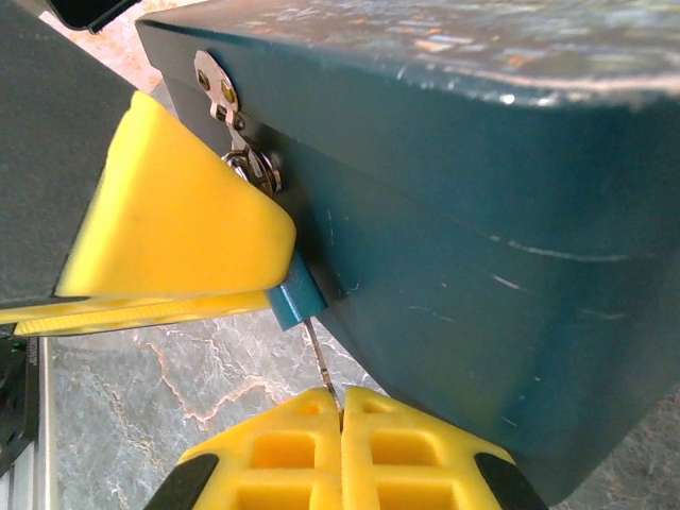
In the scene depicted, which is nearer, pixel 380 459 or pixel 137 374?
pixel 380 459

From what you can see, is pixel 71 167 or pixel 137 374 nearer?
pixel 71 167

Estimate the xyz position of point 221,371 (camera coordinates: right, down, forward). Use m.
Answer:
(-0.069, 0.067, 0.232)

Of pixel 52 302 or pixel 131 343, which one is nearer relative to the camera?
pixel 52 302

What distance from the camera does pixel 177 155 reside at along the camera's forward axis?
69 mm

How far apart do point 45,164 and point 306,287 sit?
5.0 cm

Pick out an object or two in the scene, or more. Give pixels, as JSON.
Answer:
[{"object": "ring", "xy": [253, 165]}]

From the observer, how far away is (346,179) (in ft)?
0.229

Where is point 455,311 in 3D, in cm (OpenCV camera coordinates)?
(1.7, 0.9, 6.5)

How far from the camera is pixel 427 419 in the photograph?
75mm

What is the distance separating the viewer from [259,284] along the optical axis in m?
0.081

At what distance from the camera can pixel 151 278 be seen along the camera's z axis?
0.220ft

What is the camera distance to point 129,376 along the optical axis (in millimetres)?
282

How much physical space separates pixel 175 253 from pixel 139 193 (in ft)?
0.036

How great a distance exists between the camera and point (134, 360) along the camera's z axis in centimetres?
28.8

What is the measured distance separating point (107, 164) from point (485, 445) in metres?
0.075

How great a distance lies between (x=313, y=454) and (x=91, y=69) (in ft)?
0.239

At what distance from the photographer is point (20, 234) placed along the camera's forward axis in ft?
0.197
